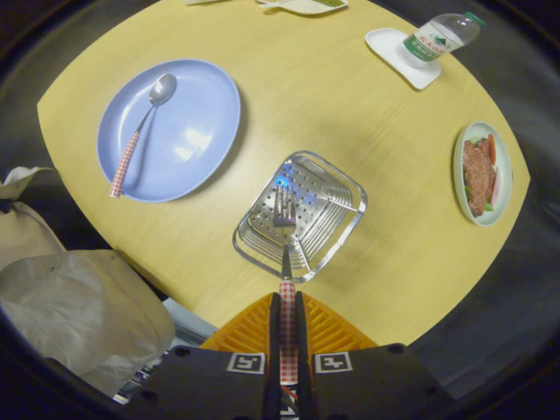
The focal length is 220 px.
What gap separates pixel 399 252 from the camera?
0.945 feet

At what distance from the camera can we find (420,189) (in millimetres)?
267

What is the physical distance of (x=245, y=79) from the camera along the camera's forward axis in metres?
0.243

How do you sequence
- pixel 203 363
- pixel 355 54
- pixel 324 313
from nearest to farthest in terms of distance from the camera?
pixel 203 363
pixel 324 313
pixel 355 54

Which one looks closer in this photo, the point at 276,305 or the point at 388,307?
the point at 276,305

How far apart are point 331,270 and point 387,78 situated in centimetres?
34.5

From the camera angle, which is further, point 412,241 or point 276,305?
point 412,241

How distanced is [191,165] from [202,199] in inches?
2.12

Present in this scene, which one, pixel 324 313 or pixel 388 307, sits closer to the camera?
pixel 324 313

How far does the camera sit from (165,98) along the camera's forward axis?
23.1 centimetres

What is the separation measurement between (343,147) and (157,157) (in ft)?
0.822

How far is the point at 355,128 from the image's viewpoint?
25.4cm

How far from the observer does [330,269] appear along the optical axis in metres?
0.294

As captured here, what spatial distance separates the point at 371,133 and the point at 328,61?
0.141 m

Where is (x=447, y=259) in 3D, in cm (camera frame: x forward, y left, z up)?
(28.8, -29.5, -10.2)

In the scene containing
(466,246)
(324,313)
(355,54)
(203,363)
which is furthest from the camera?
(466,246)

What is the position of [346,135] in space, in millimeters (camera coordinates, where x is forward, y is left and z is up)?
(256, -86, 112)

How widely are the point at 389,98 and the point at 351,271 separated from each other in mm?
300

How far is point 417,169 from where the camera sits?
26.1 cm

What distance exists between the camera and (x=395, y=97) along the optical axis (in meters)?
0.240

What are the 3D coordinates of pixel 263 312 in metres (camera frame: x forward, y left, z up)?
(0.117, 0.011, -0.071)

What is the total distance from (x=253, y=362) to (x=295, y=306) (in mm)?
69

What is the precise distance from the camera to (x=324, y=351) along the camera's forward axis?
7.4 cm
